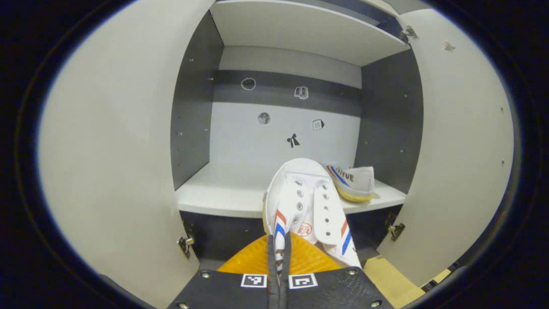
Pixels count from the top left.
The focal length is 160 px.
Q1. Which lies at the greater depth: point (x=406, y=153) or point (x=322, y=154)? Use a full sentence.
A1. Of the pair point (x=406, y=153) and point (x=322, y=154), the one farther out is point (x=322, y=154).

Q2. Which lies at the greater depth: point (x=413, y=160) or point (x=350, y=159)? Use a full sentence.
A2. Of the pair point (x=413, y=160) and point (x=350, y=159), the one farther out is point (x=350, y=159).

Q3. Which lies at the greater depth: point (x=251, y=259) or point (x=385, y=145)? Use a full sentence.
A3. Of the pair point (x=251, y=259) and point (x=385, y=145), the one farther out is point (x=385, y=145).

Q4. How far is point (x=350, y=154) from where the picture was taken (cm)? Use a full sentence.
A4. Looking through the camera, point (x=350, y=154) is about 50.3 centimeters away.

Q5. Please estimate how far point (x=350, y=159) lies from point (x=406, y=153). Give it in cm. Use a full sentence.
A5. distance from point (x=350, y=159) to point (x=406, y=153) is roughly 22.8 centimeters

